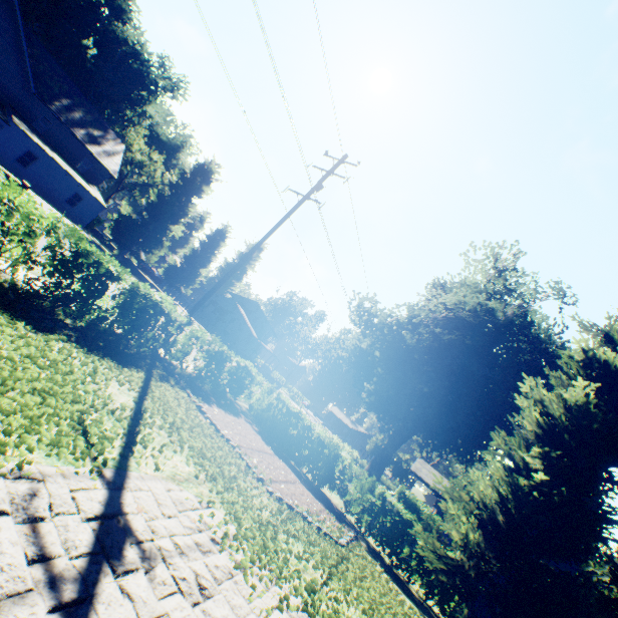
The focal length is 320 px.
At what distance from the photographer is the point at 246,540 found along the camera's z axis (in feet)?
18.3

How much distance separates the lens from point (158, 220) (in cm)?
3512

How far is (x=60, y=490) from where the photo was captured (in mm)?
3507

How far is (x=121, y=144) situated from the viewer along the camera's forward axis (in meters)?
42.0

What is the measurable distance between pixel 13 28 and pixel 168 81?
74.5 ft

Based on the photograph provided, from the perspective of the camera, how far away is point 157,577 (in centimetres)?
351

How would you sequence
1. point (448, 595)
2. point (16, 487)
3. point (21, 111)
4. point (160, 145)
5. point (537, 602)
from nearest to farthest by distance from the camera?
point (16, 487), point (537, 602), point (448, 595), point (21, 111), point (160, 145)

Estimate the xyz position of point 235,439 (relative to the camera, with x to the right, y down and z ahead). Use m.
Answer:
(-2.37, 4.17, 10.33)

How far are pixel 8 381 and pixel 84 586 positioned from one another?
290 cm

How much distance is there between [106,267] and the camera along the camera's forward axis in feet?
25.6

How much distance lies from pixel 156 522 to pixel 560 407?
1130 centimetres

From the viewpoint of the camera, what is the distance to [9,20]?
27338mm

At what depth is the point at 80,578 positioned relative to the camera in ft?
9.43

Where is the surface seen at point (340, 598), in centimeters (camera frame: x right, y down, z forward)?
(61, 561, 632)

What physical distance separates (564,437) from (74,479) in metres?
11.8

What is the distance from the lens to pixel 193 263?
53894mm

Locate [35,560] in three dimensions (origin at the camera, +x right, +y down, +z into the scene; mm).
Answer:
(-2289, 2099, 2712)

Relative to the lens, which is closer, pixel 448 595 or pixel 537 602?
pixel 537 602

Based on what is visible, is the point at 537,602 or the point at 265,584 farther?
the point at 537,602

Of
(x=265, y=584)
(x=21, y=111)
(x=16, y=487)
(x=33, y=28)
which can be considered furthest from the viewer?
(x=33, y=28)

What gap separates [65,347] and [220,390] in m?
8.32

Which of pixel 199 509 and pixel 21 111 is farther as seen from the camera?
pixel 21 111

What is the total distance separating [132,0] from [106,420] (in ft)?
205
